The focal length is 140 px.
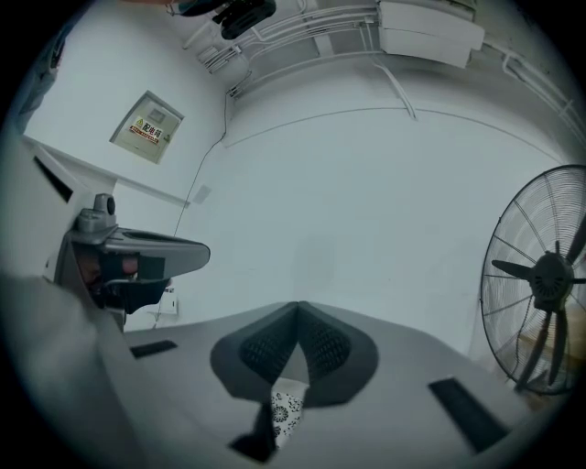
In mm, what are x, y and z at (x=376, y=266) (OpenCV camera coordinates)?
(368, 154, 579)

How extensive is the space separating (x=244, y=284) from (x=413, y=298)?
925mm

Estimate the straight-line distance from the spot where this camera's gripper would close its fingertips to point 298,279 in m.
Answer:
0.631

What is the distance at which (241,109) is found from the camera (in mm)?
1375

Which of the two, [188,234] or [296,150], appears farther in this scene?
[188,234]

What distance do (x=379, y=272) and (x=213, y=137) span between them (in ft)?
6.274

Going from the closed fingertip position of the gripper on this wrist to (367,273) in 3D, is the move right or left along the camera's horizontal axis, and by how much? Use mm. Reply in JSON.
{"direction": "right", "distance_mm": 334}

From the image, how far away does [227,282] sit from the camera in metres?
0.878

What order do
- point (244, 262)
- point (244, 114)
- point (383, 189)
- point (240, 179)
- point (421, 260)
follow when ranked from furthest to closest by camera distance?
point (244, 114)
point (240, 179)
point (244, 262)
point (383, 189)
point (421, 260)

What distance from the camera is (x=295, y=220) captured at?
0.787 metres

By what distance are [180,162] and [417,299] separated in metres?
1.926

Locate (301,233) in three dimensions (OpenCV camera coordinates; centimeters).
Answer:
(2.6, 0.1, 75.6)

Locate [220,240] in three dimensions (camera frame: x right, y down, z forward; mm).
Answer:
(-590, 58, 981)

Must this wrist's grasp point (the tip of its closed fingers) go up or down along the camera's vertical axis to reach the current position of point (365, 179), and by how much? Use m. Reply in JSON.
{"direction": "up", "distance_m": 0.344}

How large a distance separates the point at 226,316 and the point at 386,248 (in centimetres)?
106.0

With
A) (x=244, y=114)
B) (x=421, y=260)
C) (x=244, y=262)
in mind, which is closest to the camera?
(x=421, y=260)

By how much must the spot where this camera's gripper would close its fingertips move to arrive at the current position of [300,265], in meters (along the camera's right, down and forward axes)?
(0.027, 0.118, 0.613)

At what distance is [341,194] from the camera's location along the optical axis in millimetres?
713

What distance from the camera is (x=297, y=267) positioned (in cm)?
72.3

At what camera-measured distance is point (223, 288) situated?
881 millimetres

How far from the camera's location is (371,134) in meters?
0.707

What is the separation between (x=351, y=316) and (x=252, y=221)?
79.7cm

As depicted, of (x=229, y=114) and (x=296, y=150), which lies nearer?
(x=296, y=150)

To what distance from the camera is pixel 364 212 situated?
650mm

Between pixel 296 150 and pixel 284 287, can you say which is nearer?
pixel 284 287

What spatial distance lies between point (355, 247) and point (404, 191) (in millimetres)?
389

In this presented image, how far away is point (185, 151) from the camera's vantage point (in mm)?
979
